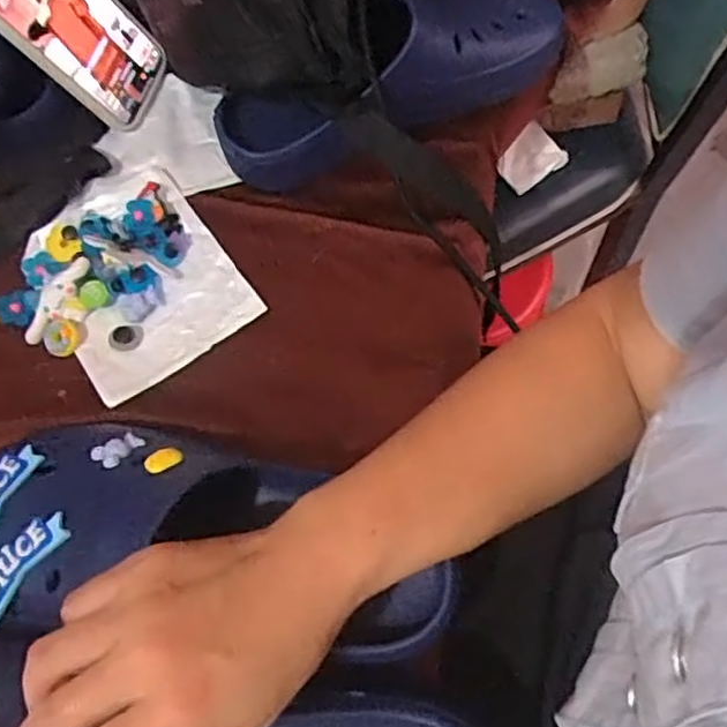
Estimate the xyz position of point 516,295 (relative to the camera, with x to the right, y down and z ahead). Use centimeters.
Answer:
(18.2, -8.1, 87.3)

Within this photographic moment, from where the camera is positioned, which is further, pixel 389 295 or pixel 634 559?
pixel 389 295

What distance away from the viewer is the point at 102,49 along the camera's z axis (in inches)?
20.61

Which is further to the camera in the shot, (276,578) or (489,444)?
(489,444)

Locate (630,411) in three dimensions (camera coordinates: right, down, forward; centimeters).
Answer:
(14.4, 2.6, 39.8)

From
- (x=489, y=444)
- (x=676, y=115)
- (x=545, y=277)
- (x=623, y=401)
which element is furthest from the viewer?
(x=545, y=277)

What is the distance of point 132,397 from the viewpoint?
1.509 feet

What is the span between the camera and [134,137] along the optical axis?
1.769ft

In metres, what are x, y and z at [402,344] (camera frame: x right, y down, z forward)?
(0.026, -0.013, 0.484)

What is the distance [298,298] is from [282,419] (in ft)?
0.270

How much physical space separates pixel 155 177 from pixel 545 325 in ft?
0.974

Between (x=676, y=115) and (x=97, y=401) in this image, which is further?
(x=676, y=115)

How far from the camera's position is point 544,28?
20.07 inches

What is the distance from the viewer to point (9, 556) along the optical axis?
37.0 cm

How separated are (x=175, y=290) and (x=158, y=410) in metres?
0.085

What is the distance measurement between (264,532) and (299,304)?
18.5 centimetres

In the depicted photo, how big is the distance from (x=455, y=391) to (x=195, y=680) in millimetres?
190

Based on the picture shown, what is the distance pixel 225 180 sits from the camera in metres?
0.528

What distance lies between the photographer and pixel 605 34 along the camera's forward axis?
648mm

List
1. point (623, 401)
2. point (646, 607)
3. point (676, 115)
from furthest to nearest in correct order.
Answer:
point (676, 115), point (623, 401), point (646, 607)

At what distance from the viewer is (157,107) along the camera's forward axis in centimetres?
55.1

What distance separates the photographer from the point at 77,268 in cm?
48.5

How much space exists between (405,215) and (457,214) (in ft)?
0.122
